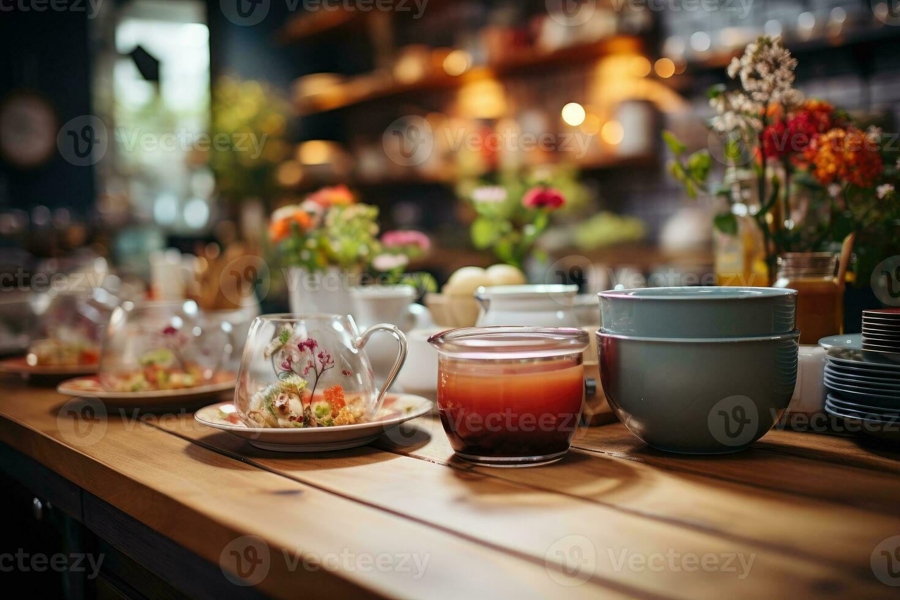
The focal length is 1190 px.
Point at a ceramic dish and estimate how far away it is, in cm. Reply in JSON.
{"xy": [316, 435], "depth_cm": 87.7}
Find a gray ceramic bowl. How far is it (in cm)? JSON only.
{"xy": [697, 389], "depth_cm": 82.0}
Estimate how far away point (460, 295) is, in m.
1.198
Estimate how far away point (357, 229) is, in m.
1.300
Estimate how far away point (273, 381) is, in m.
0.907
